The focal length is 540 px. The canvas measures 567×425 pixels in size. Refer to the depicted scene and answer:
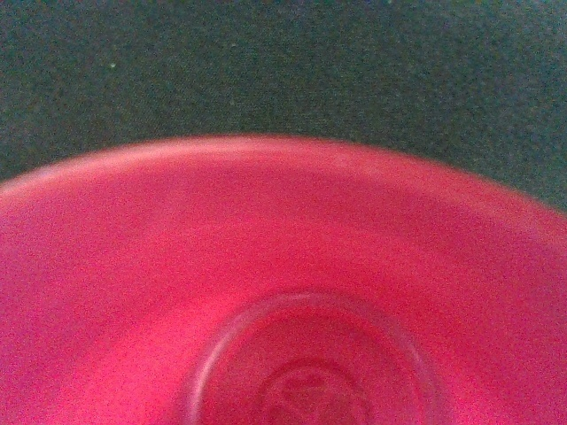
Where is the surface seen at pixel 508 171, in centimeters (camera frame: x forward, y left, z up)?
(11.8, -4.8, 0.9)

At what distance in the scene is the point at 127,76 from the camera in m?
0.119

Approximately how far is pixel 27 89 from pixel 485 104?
10.0 cm

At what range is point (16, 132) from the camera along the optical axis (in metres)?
0.120

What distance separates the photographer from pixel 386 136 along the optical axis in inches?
4.66

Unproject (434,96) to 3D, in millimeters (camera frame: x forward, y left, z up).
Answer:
(118, -33, 26)

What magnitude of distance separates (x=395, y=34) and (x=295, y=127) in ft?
0.097

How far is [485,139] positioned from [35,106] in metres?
0.099

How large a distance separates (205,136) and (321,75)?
2.9 centimetres

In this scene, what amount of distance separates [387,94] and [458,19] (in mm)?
22

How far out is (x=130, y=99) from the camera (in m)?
0.119

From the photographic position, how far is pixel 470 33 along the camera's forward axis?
11.7 cm

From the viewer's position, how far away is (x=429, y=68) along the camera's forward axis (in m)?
0.118

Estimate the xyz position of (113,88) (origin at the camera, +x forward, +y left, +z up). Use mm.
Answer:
(119, 38, 28)

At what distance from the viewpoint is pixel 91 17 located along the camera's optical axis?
0.119m

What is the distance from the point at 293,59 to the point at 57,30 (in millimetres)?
52

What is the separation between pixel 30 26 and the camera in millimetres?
119

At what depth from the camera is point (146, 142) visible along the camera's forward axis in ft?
0.392
